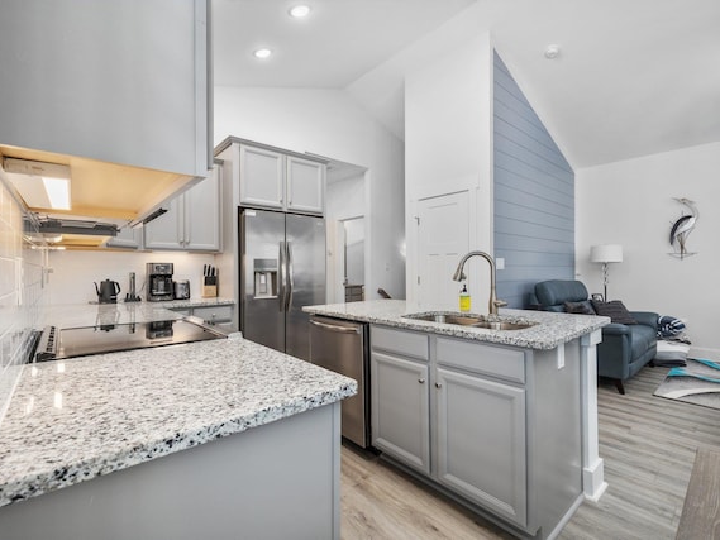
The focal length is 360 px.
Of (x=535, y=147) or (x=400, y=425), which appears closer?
(x=400, y=425)

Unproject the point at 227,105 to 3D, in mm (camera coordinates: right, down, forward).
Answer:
(-1465, -1826, 4053)

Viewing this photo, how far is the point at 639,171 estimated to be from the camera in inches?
194

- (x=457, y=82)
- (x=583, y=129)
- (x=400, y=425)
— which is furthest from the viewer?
(x=583, y=129)

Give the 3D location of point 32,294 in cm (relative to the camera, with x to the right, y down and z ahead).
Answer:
(-138, 10, 158)

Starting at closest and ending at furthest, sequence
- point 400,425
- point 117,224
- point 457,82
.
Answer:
1. point 117,224
2. point 400,425
3. point 457,82

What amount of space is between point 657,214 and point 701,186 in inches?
21.6

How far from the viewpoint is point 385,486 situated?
1.99m

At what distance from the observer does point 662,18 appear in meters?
3.05

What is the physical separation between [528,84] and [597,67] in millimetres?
685

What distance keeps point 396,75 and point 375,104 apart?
0.70 m

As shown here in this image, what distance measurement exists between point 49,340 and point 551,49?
14.7 feet

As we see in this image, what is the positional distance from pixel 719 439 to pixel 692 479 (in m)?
2.42

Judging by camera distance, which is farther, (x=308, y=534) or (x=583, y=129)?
(x=583, y=129)

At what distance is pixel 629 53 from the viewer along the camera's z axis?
3402 millimetres

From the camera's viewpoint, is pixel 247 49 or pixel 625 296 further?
pixel 625 296

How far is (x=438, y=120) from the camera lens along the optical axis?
3.99 metres

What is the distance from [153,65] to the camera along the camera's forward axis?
75cm

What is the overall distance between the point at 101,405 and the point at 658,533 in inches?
88.6

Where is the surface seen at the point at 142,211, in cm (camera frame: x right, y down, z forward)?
(-80, -21, 136)

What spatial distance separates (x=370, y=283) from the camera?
16.9 ft

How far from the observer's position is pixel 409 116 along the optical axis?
4336mm

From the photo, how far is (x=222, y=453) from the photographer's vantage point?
700 mm
